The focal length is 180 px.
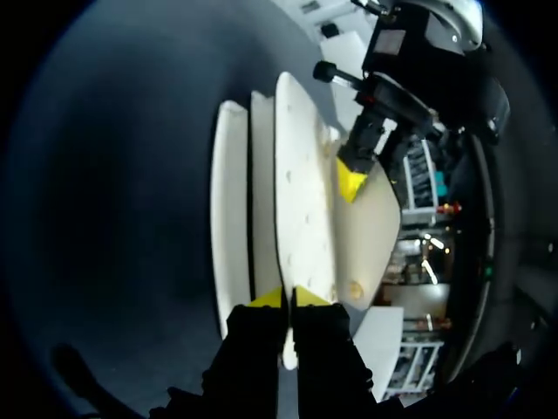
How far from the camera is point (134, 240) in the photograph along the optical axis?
0.249ft

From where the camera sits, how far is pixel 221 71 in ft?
0.409

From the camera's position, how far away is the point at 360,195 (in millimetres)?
163

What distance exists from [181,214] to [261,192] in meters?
0.059

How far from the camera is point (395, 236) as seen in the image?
0.433ft

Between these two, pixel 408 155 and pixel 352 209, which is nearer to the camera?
pixel 352 209

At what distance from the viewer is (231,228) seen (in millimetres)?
130

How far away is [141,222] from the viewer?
0.080 m

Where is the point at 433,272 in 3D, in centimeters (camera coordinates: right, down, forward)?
(304.9, 116.9, 285.0)

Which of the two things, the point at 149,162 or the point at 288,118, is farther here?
the point at 288,118

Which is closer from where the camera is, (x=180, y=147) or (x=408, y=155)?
(x=180, y=147)

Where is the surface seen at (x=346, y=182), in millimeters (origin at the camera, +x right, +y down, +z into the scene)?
(52, -31, 157)

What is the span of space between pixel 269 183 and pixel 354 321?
18.82 inches

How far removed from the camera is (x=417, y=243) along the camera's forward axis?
3158 mm

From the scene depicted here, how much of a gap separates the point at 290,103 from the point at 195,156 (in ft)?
0.254

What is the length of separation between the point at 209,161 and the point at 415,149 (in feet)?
9.145

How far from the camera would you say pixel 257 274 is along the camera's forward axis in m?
0.131
